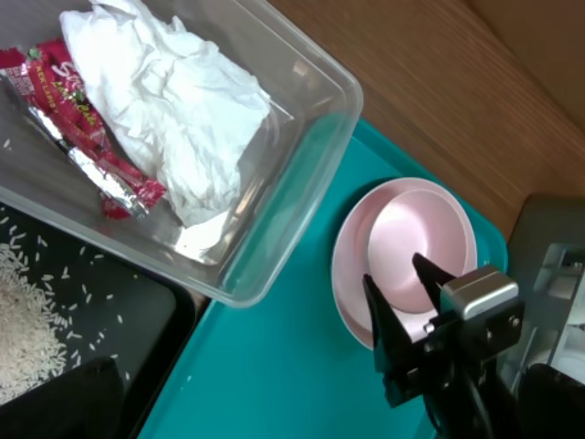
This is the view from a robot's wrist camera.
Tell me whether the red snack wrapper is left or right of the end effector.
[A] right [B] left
[B] left
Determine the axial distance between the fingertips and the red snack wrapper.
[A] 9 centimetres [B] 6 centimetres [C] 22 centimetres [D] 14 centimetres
[C] 22 centimetres
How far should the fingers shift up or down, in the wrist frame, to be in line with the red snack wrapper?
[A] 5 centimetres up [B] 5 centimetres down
[A] 5 centimetres up
